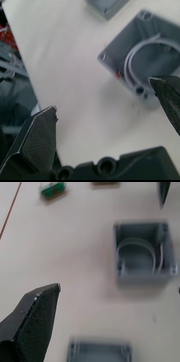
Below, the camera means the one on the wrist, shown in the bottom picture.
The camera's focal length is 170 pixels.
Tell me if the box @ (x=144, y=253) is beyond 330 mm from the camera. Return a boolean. false
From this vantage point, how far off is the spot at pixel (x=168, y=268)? 20.2 cm
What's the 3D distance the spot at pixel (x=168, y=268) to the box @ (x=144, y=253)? 4.5 cm
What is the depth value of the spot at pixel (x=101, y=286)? 22.4 cm
